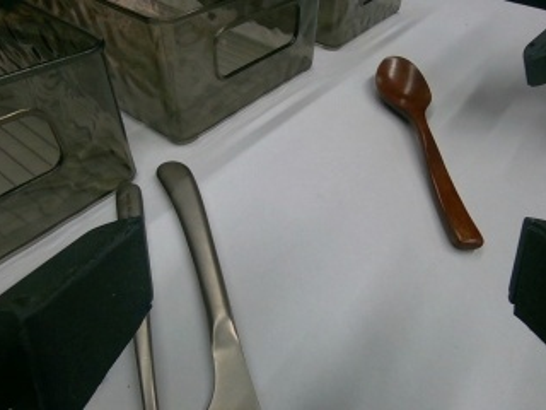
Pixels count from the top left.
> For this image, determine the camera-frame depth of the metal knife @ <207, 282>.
6.7 inches
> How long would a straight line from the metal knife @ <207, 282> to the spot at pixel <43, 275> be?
4.3 inches
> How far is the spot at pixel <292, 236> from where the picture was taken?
7.6 inches
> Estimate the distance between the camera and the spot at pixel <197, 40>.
8.0 inches
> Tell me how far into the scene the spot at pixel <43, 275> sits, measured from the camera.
2.5 inches
